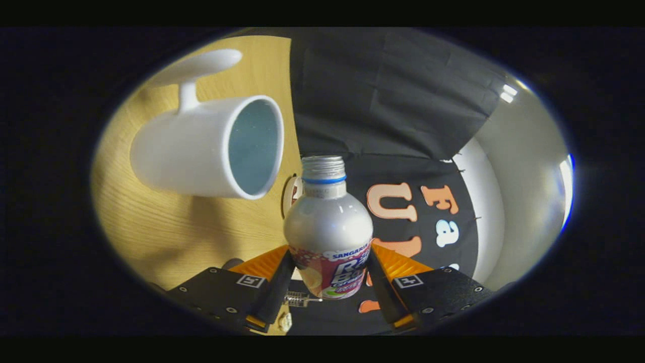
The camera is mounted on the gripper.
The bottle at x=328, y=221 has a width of 0.059 m.
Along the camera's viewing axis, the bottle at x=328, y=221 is 0.095 m out.
